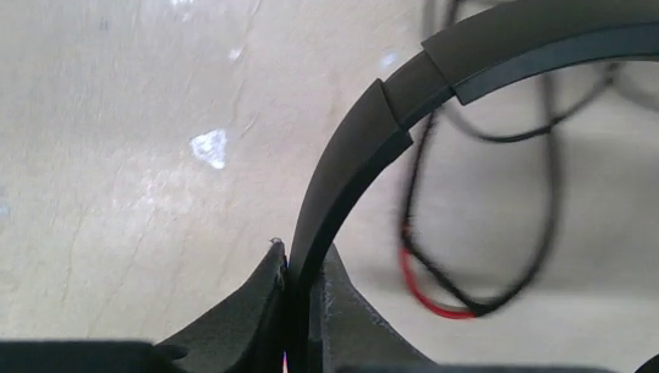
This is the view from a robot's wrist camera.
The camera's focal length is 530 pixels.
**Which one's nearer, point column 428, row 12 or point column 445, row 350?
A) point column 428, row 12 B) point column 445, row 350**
A

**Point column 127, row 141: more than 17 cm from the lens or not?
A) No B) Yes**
B

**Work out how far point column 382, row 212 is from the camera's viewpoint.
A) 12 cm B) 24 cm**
B

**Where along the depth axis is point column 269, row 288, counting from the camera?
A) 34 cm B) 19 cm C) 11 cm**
C

